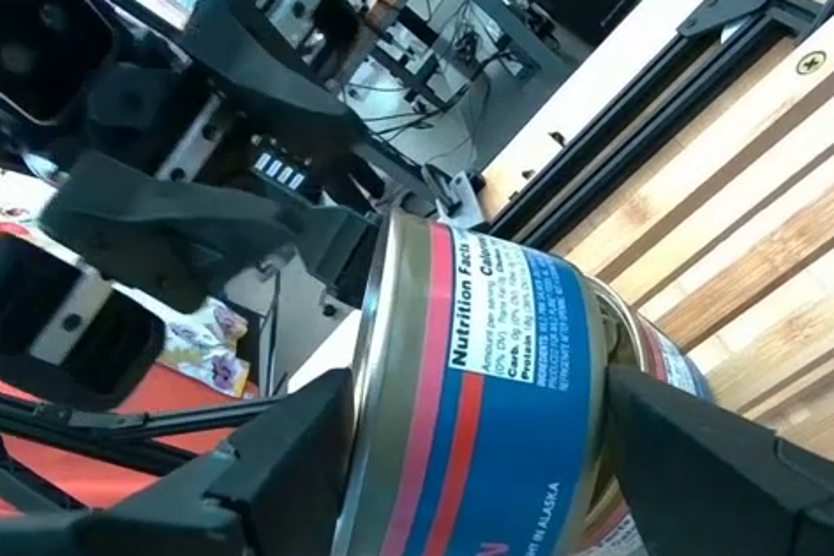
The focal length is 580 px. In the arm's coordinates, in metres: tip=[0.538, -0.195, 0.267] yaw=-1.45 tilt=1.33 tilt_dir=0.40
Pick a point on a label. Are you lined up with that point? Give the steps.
Label: at (487, 408)
Going straight down, the gripper lands at: (474, 403)
Gap right in the image: about 0.007 m
Gap up in the image: about -0.008 m
Image right, in the arm's axes = (cos(yaw), sin(yaw)) = (cos(-1.45), sin(-1.45)) = (0.121, -0.993)
Image up, in the arm's axes = (-sin(yaw), cos(yaw)) = (0.993, 0.121)
Move = gap right * image right + gap up * image up = 0.007 * (0.121, -0.993) + (-0.008) * (0.993, 0.121) = (-0.007, -0.008) m
Target = tip + move = (0.538, -0.195) + (-0.007, -0.008) = (0.531, -0.203) m
Distance to move = sqrt((-0.007)^2 + (-0.008)^2) = 0.011 m
Lined up (within 0.02 m)? 0.011 < 0.02, so yes
